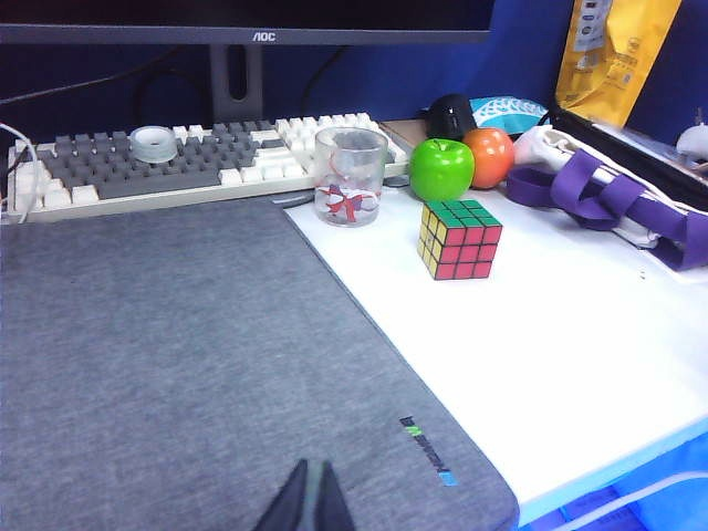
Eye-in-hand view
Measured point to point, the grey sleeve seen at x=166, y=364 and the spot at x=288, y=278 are 126 mm apart.
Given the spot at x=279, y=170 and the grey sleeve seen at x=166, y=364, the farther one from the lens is the spot at x=279, y=170.
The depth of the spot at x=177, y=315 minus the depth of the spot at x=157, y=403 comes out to 72 mm.
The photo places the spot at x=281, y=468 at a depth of 265 mm.
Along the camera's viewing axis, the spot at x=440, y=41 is 626 mm out.
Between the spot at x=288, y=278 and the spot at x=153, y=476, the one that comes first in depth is the spot at x=153, y=476.
